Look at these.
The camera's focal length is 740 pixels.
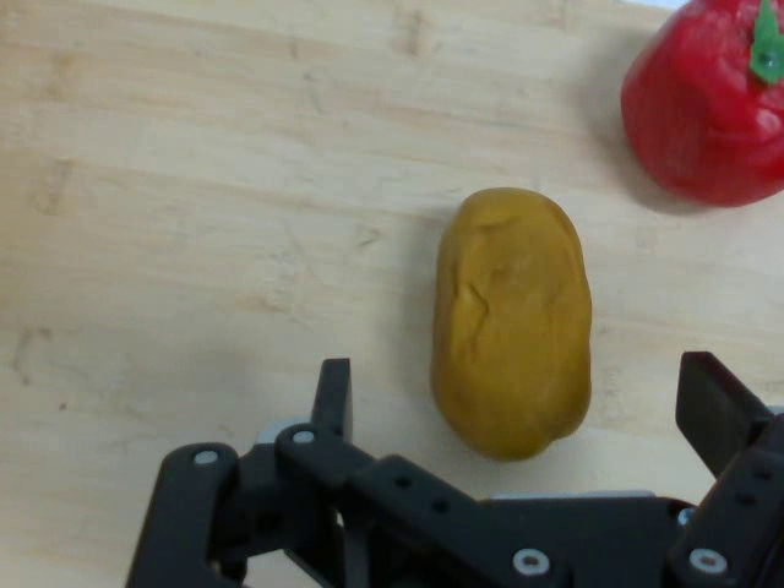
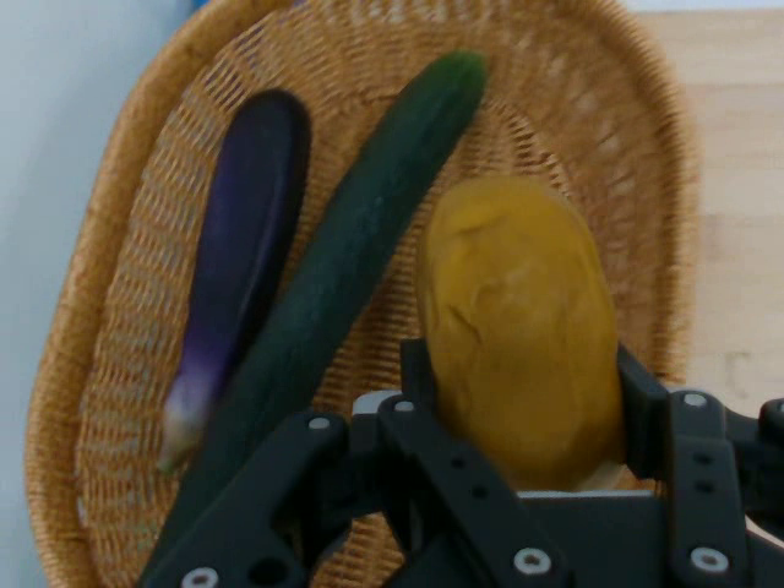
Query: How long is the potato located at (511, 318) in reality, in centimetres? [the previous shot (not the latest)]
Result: 9.3 cm.
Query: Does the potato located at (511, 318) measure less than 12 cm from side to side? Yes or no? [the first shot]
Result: Yes.
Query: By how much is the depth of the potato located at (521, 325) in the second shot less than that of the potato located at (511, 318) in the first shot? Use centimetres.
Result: 7.9 cm.
